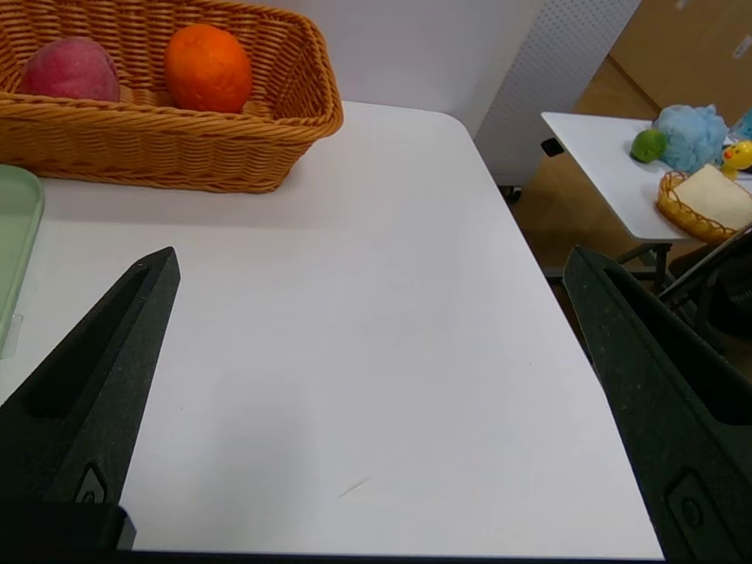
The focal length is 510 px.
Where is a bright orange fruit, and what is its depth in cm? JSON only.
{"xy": [208, 69], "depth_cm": 40.5}
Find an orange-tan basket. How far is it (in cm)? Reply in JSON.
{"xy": [699, 225], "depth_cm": 94.6}
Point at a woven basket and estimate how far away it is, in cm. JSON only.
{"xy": [135, 142], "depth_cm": 35.5}
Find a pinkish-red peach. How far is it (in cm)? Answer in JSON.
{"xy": [69, 71], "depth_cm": 35.2}
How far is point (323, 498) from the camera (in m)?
0.278
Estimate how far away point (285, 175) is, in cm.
41.6
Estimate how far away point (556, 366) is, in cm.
37.7
